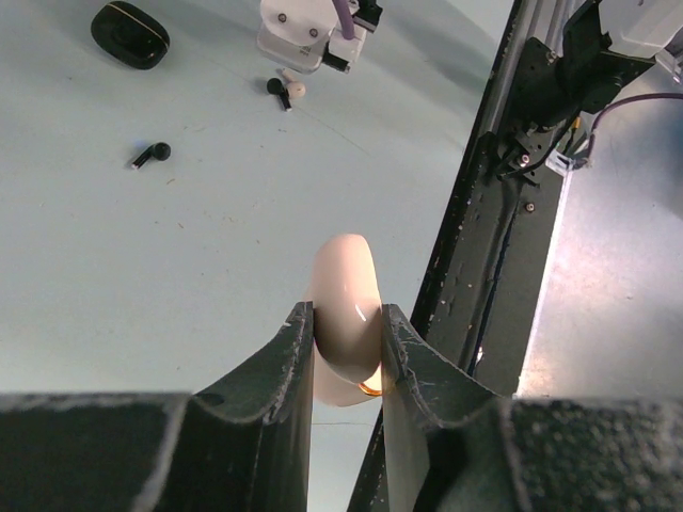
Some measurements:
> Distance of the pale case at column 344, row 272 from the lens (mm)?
About 147 mm from the camera.
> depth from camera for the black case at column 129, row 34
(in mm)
Maybe 367 mm.
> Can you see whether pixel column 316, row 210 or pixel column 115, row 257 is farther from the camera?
The more distant is pixel column 316, row 210.
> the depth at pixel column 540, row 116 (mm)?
Approximately 523 mm.
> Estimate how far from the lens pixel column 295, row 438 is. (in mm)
Depth: 87 mm.
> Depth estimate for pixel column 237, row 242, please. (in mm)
Somewhere near 386 mm.
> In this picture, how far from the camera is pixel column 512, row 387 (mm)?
Somewhere near 458 mm.
